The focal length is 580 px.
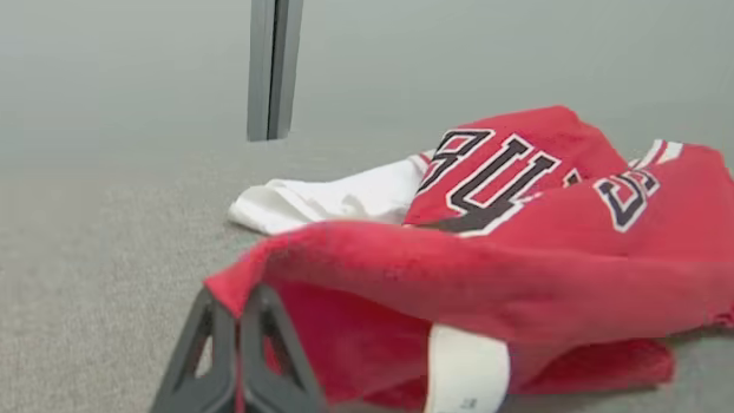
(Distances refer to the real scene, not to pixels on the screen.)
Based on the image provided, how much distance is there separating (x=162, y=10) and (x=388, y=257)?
0.581 meters

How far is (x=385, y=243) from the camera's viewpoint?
12.6 centimetres

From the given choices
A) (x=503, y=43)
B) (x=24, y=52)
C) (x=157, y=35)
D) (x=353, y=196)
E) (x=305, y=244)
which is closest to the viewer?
(x=305, y=244)

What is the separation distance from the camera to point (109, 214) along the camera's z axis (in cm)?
30.2

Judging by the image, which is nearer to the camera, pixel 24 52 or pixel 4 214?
pixel 4 214

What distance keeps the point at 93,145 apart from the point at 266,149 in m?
0.321

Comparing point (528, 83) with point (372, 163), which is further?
point (528, 83)

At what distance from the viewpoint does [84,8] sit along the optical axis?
1.867ft

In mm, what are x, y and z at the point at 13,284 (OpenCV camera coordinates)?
(-160, 35, 236)

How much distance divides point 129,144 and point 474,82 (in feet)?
1.625

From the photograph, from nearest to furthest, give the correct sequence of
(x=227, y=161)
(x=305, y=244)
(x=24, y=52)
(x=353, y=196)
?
(x=305, y=244), (x=353, y=196), (x=227, y=161), (x=24, y=52)

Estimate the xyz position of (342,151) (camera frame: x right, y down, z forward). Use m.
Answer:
(-0.019, -0.039, 0.430)

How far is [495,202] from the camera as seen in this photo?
0.296 metres

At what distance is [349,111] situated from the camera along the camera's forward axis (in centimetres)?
81.1

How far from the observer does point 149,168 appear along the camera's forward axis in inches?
14.47

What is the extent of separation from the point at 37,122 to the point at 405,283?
600 millimetres

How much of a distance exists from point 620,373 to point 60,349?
0.221m

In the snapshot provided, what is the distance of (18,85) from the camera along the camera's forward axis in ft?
1.853

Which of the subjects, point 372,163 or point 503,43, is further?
point 503,43

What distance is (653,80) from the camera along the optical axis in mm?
1064

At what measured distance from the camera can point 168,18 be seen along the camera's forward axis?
2.033 ft

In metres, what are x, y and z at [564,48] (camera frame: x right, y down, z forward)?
(0.282, -0.227, 0.935)

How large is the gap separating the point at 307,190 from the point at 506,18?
0.631m
